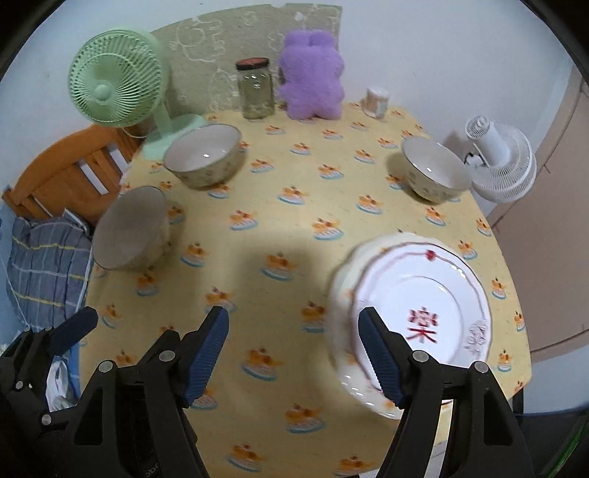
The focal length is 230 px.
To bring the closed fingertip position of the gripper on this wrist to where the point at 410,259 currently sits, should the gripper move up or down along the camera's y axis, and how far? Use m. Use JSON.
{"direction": "up", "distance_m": 0.029}

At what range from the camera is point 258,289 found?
0.26m

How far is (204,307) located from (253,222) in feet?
0.43

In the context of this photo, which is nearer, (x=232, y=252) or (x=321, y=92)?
(x=232, y=252)

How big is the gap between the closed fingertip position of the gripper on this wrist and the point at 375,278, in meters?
0.12

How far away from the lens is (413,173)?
0.28m

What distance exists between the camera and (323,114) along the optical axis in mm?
425

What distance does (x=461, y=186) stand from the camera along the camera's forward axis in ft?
0.87

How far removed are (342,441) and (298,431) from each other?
1.93 inches

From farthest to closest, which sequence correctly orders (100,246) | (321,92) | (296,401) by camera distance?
1. (321,92)
2. (100,246)
3. (296,401)

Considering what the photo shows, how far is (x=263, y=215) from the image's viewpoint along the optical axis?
312mm

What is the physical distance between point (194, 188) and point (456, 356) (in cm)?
44.1

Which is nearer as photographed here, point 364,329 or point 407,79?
point 364,329

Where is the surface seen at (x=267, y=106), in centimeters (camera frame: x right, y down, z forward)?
(-5.6, -32.1, 42.5)

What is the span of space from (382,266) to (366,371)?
10.6 centimetres

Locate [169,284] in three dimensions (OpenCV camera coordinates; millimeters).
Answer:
(-160, 42, 264)

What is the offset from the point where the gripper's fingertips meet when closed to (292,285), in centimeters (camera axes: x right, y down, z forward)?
(-0.1, 0.3, 13.2)

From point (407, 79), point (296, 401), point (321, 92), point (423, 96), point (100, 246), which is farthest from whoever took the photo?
point (423, 96)

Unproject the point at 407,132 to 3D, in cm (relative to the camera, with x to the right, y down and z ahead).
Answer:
(26.6, -27.8, 42.6)

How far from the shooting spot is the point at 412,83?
43.3 centimetres

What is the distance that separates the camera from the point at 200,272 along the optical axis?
0.27 meters

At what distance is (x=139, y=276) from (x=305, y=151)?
13.51 inches

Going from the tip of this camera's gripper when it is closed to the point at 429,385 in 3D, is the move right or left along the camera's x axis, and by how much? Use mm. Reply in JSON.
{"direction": "right", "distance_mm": 44}

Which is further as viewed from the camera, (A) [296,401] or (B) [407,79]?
(B) [407,79]

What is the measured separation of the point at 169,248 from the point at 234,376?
0.641 feet

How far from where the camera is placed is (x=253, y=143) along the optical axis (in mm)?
396

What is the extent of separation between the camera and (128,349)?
0.22 m
